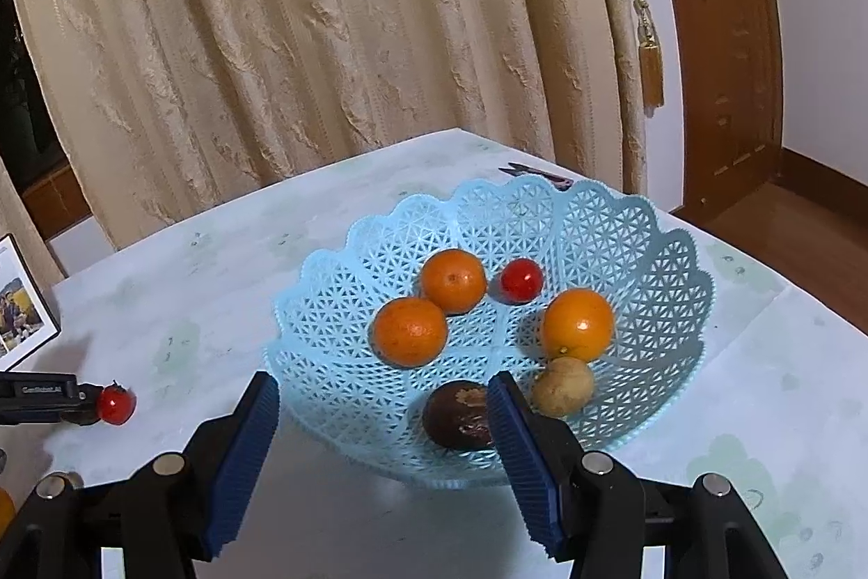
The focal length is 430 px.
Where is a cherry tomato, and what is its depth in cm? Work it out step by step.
Location: (521, 279)
Opposite edges: (521, 258), (521, 303)
Apparent size = 303 - 258 = 45 px
Physical size ≈ 2.6 cm
Distance from the camera = focal length × physical size / apparent size = 430 × 2.6 / 45 = 24.8 cm
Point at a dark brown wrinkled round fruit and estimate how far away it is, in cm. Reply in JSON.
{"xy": [454, 414], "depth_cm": 16.4}
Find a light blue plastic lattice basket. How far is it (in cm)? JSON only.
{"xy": [598, 239], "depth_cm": 23.0}
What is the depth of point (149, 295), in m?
0.419
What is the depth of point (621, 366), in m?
0.175
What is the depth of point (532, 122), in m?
0.815
